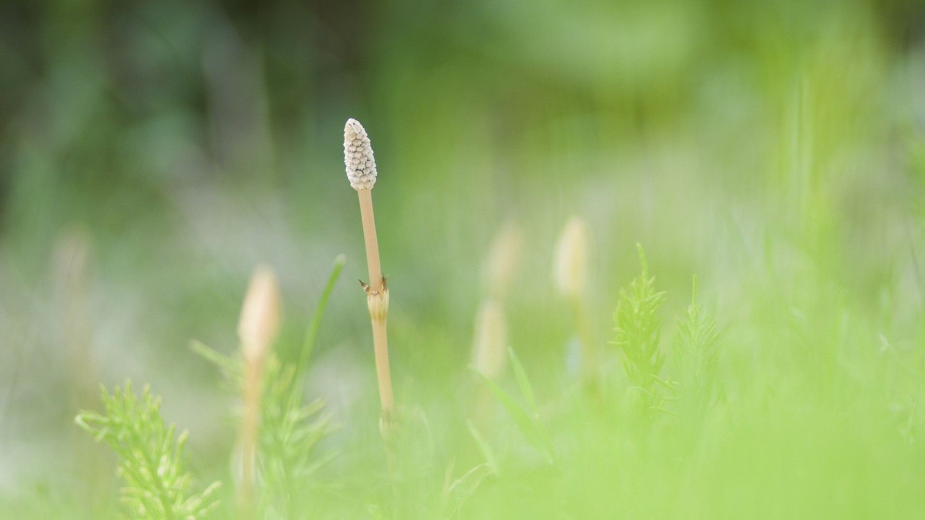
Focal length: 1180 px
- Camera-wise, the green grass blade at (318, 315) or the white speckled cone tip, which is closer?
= white speckled cone tip
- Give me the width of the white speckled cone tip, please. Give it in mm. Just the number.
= 11
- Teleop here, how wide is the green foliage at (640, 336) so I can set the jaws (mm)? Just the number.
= 18
